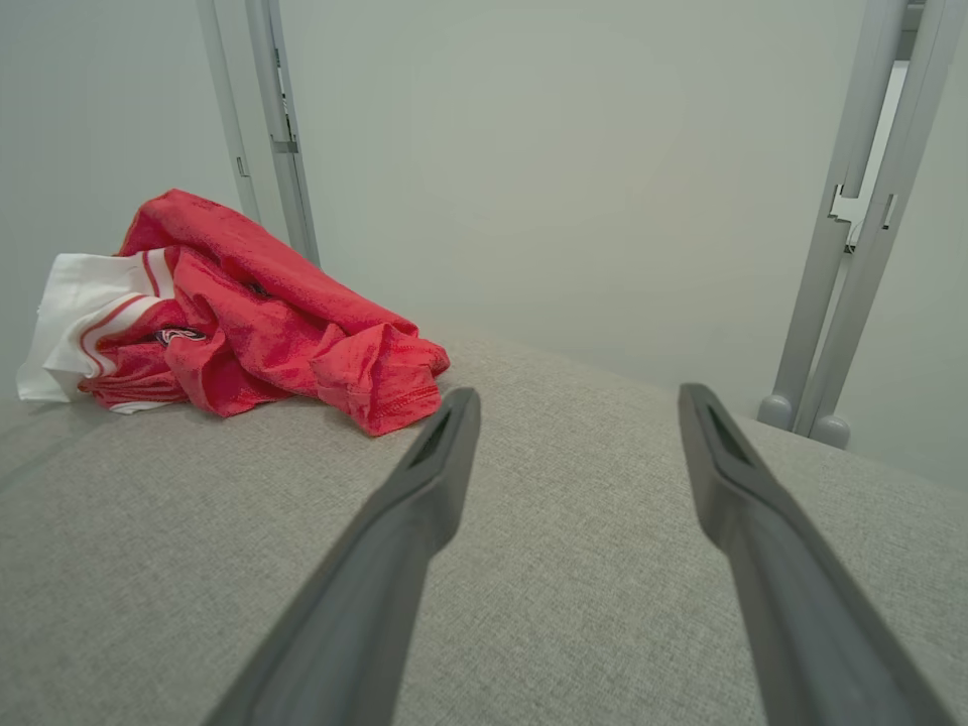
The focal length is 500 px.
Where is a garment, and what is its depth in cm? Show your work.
Pixel: (204, 321)
Edge pixels: (46, 287), (421, 338)
Span in pixels = sqrt((421 - 46)^2 + (338 - 287)^2) = 378 px
Real span ≈ 25.1 cm
Depth = focal length * real span / span in pixels = 500 * 25.1 / 378 = 33.2 cm
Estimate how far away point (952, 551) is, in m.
0.244
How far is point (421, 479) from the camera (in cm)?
8.4
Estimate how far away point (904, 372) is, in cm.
54.7
